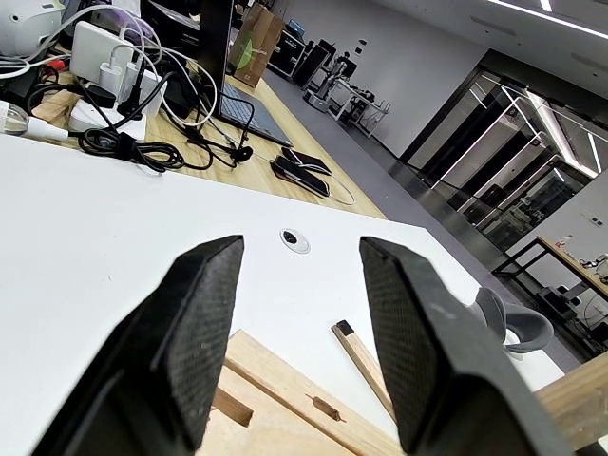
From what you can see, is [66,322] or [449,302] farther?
[66,322]

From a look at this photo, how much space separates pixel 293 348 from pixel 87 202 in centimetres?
27.0

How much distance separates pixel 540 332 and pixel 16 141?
0.934 metres

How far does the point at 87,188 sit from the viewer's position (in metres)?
0.322

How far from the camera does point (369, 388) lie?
33.3cm

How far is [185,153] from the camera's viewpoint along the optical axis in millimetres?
517

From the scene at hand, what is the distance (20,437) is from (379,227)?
71.3 centimetres

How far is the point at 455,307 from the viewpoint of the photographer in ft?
0.203

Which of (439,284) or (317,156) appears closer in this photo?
(439,284)

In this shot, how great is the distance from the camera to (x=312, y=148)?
1.004 metres

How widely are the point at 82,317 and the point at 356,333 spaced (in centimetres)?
30.5

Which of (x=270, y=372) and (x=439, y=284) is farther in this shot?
(x=270, y=372)

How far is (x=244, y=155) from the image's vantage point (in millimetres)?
608

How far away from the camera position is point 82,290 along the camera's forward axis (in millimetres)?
241

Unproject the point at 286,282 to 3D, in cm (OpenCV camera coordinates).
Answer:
(-2.2, 6.3, 38.9)

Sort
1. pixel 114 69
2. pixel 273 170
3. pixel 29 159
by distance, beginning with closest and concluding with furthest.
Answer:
pixel 29 159, pixel 114 69, pixel 273 170

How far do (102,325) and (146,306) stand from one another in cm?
21.8

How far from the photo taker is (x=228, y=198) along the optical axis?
0.465m

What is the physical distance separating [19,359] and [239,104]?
84.7 centimetres

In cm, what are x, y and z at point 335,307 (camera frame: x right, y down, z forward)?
(4.7, 10.2, 40.8)

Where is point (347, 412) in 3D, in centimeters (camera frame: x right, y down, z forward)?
(4.1, 16.1, 26.2)

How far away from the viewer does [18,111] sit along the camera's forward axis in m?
0.318

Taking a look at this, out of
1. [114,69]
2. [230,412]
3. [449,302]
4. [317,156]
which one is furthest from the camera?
[317,156]
